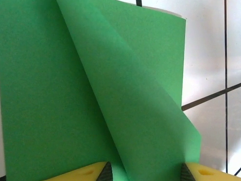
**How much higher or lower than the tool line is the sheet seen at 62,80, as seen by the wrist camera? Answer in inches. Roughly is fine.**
2 up

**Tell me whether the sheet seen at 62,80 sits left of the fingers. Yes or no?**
Yes

